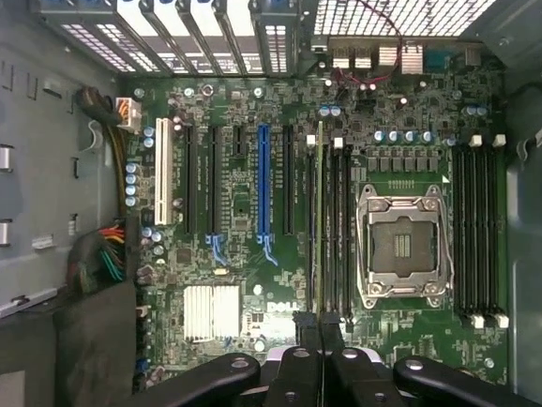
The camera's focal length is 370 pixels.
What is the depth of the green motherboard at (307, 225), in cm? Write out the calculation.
Real size ≈ 30.1 cm
Edges: (144, 230), (504, 220)
Size in pixels = sqrt((504 - 144)^2 + (230 - 220)^2) = 360 px
Distance = focal length * real size / size in pixels = 370 * 30.1 / 360 = 30.9 cm
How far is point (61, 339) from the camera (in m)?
0.193
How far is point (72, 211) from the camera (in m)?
0.246
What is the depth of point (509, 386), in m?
0.308
